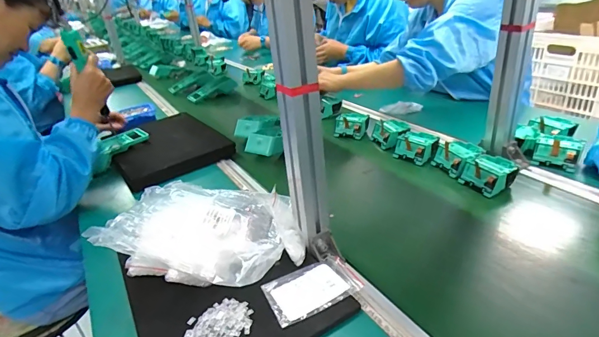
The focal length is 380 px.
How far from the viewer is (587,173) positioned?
701mm

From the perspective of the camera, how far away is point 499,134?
2.413 feet

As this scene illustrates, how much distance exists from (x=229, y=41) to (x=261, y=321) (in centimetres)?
243.8

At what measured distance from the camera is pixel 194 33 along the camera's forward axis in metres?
2.203

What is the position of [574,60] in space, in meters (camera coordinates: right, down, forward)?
(1.008, -0.397, 1.390)

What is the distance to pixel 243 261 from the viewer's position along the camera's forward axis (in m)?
0.506

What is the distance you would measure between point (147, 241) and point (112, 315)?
10.5 cm

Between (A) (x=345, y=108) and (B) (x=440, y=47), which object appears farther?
(A) (x=345, y=108)

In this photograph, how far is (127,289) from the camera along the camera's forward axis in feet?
1.781

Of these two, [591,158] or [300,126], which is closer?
[300,126]

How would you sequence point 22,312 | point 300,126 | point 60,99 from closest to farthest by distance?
point 300,126 < point 22,312 < point 60,99

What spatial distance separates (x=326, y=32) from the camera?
5.647ft

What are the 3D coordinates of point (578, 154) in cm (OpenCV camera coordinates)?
(51.1, -2.6, 69.5)

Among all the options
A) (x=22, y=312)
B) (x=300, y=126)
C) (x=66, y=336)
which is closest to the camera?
(x=300, y=126)

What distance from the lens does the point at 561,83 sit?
4.790ft

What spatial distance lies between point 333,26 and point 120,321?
58.95 inches

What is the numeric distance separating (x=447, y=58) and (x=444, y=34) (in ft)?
0.189

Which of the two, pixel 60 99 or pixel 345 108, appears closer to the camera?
pixel 345 108

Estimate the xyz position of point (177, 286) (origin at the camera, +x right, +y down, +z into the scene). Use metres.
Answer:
(-0.168, 0.163, 0.521)

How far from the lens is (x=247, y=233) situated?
0.569 m

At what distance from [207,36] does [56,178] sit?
1900 millimetres

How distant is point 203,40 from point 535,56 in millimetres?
1823

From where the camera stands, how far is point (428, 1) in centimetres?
107.3
